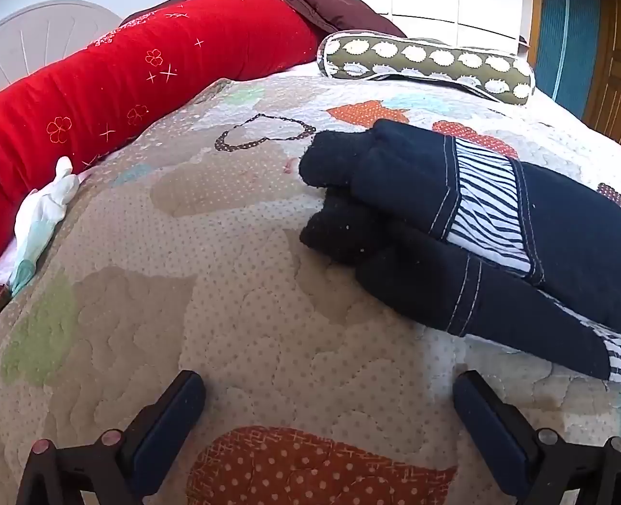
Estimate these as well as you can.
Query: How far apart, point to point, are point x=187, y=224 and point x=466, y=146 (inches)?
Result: 6.6 inches
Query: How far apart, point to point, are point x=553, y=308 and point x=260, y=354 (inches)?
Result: 4.4 inches
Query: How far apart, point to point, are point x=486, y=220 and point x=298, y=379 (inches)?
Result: 4.0 inches
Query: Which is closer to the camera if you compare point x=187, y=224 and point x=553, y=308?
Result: point x=553, y=308
